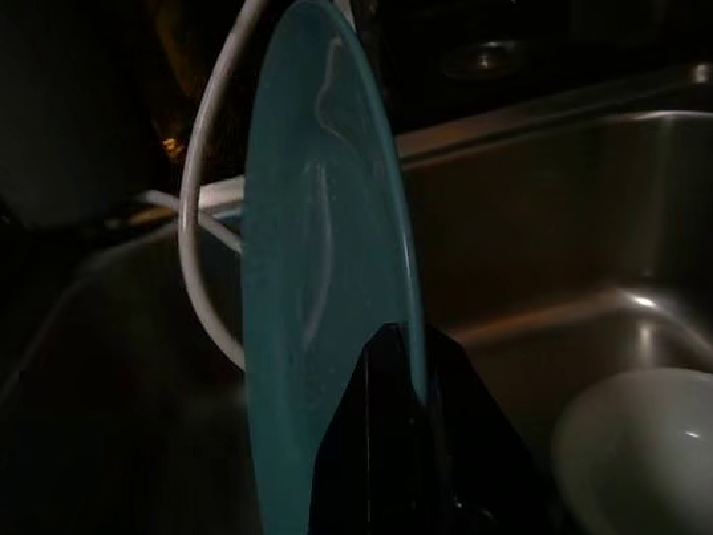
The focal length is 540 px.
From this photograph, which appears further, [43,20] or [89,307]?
[89,307]

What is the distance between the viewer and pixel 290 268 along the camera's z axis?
0.22m

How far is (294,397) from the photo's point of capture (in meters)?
0.21

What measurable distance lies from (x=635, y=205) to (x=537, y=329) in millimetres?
131

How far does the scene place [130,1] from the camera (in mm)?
364

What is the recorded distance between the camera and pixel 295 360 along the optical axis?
0.21 metres

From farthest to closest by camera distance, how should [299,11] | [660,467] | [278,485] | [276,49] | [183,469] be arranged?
[183,469], [660,467], [278,485], [276,49], [299,11]

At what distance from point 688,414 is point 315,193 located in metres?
0.33

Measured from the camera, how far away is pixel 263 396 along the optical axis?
0.768 ft

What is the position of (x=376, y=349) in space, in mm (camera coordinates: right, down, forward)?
(3, 13, 87)

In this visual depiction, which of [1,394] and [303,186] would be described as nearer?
[303,186]

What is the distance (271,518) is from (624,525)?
9.70 inches

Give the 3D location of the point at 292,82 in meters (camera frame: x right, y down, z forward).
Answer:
(-0.021, -0.062, 0.177)

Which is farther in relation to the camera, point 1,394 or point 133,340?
point 133,340

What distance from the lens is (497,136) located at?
392 mm

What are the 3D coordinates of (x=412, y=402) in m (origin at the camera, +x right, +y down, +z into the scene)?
(0.008, 0.020, 0.077)

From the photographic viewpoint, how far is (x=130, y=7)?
36.5 cm

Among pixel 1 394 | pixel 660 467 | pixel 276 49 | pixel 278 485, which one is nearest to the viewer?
pixel 276 49

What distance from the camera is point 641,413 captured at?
1.217 feet

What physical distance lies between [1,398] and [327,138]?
0.826ft

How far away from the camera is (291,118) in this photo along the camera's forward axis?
0.617 ft

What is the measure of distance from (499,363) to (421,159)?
0.609 ft

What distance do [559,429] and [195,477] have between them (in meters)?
0.28
